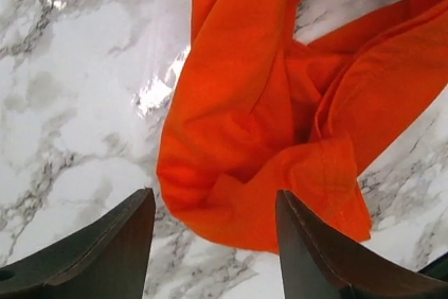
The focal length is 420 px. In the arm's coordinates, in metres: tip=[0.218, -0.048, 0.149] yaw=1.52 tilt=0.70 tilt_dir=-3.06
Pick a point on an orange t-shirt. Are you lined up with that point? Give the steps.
Orange t-shirt: at (274, 112)
Going straight down, the gripper lands at: (240, 146)
Offset right in the picture ≈ 0.020 m
Offset up in the picture ≈ 0.021 m
Picture right, in the arm's axes = (cos(yaw), sin(yaw)) = (cos(1.52), sin(1.52)) = (0.051, 0.999)
Picture up, in the arm's axes = (-sin(yaw), cos(yaw)) = (-0.999, 0.051)
Move = offset right × picture right + offset up × picture up = 0.020 × (0.051, 0.999) + 0.021 × (-0.999, 0.051) = (-0.020, 0.021) m
Goal = tip + move = (0.218, -0.048) + (-0.020, 0.021) = (0.198, -0.027) m
Length of the move = √((-0.020)² + 0.021²) = 0.029 m
Lined up (within 0.02 m)? 0.029 ≥ 0.02, so no
